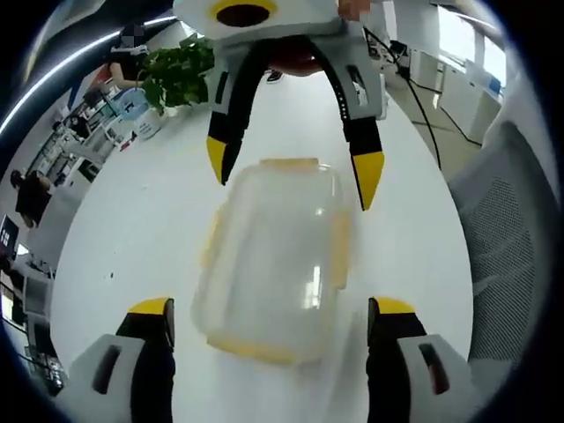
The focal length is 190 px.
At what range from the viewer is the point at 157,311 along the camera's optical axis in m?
0.072

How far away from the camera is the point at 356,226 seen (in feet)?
0.695

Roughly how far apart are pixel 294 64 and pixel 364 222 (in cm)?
18.7

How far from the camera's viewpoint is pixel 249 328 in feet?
0.565

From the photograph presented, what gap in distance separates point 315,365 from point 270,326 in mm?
65

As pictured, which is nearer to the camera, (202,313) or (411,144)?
(202,313)

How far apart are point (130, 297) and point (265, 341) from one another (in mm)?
236

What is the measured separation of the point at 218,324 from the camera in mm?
178

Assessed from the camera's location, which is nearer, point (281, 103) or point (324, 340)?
point (324, 340)

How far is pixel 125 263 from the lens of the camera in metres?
0.251

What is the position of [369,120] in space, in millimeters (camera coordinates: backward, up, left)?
(-95, 58, -56)

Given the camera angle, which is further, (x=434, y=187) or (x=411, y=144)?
(x=411, y=144)

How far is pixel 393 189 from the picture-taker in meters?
0.228

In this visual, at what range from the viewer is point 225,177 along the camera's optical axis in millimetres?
172

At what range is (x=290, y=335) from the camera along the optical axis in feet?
0.531

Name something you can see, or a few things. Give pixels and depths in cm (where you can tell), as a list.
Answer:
- white table [132,229]: 29.1 cm
- potted green plant [181,70]: 34.0 cm
- grey mesh chair [507,238]
- clear plastic food container [273,264]

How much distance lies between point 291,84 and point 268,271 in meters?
0.561

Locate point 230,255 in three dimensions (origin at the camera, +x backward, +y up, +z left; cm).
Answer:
(-22.4, -5.2, 6.0)
